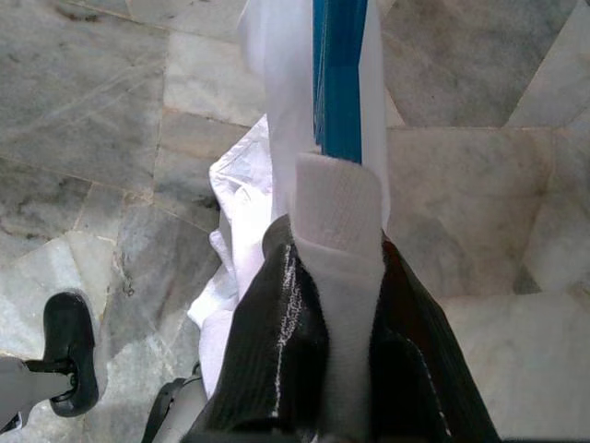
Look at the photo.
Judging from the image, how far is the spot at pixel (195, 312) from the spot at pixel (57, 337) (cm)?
About 21.4 cm

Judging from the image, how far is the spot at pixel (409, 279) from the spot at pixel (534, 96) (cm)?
About 84.4 cm

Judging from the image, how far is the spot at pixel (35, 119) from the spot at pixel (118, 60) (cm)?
About 17.4 cm

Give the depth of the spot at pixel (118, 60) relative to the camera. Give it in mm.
About 661 mm

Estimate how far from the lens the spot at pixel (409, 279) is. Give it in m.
About 0.064 m

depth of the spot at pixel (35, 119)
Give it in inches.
About 25.2 in

